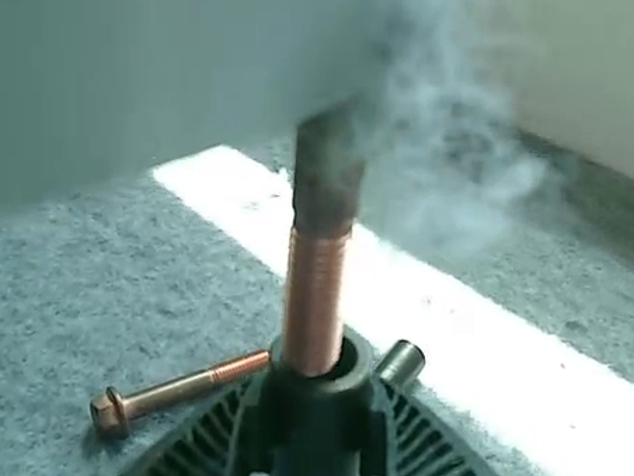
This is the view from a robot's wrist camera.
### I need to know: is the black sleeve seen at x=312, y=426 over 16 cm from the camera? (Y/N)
N

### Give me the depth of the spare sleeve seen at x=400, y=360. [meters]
0.267 m or so.

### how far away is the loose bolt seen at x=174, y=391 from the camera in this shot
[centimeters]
It's roughly 25.3 cm from the lens.

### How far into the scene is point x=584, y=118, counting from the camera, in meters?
0.451 m from the camera.

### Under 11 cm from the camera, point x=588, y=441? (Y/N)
N

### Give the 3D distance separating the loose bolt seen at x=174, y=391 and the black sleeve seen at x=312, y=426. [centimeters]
roughly 15.3 cm

